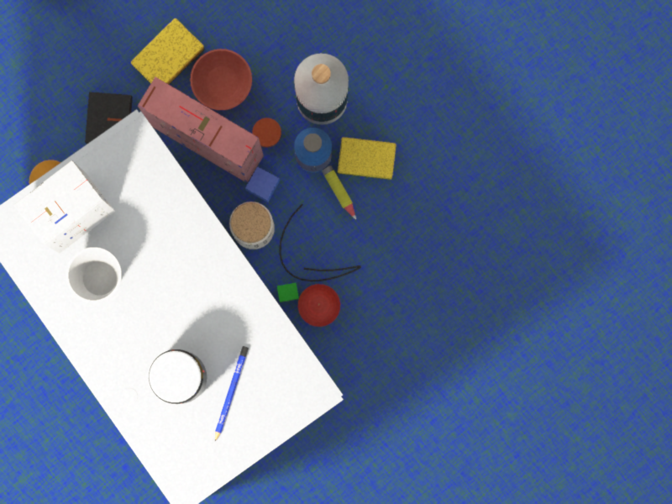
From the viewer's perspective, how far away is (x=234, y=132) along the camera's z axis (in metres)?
3.628

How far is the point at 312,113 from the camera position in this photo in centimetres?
377.9

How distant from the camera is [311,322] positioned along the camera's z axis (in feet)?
12.571

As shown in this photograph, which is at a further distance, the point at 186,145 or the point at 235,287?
the point at 186,145

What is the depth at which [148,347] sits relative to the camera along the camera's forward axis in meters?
3.273

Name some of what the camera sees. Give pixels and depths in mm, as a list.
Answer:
- bottle (312, 149): 3716 mm

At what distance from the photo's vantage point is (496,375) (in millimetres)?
3874

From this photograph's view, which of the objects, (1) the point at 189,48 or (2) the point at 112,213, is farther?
(1) the point at 189,48

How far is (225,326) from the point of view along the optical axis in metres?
3.276

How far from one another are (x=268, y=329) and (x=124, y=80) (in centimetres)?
79.9

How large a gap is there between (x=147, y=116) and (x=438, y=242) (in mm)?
554

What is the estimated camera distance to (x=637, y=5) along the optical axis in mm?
3917

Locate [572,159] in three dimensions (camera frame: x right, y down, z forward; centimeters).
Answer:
(40.8, -16.0, 389.9)

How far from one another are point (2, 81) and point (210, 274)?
808mm

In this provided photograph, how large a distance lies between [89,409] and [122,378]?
2.019 ft

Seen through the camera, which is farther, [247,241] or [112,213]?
[247,241]

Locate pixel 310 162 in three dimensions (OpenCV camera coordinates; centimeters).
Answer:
(-4.3, -14.9, 376.4)

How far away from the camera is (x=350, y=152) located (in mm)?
3872
